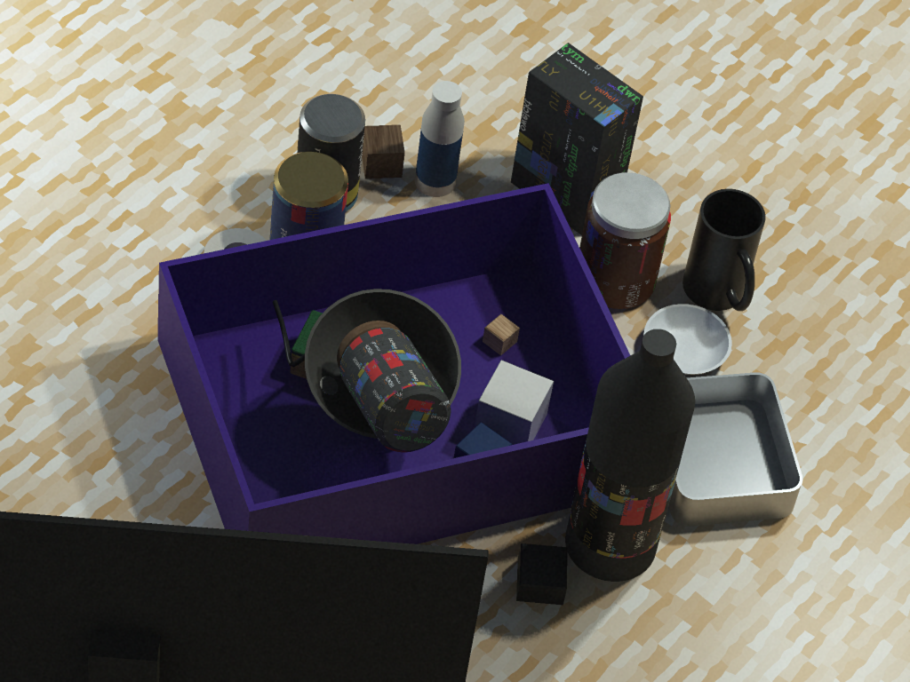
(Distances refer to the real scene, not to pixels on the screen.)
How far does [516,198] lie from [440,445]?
0.260 meters

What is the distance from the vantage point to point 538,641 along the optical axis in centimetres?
265.2

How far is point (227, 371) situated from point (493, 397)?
10.54 inches

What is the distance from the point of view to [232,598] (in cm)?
224.9

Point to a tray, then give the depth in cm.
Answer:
(736, 455), 280.3 cm

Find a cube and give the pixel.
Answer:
(514, 403)

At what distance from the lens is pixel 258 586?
7.331ft

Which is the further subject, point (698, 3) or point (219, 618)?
point (698, 3)

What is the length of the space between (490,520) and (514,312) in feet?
0.867

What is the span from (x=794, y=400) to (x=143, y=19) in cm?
82.5

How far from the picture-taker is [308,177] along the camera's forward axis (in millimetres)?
2832

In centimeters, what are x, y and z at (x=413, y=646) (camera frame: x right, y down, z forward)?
(-3.3, 24.5, 229.5)

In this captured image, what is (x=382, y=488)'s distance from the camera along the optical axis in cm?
261.1

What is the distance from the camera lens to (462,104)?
306.3cm

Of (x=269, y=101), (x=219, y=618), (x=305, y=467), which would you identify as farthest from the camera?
(x=269, y=101)

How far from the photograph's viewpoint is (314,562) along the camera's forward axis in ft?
7.236

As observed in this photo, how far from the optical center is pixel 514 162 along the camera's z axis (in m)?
2.973

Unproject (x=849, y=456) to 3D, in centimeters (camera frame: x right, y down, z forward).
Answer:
(38.8, 11.4, 281.8)

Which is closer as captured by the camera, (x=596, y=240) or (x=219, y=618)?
(x=219, y=618)
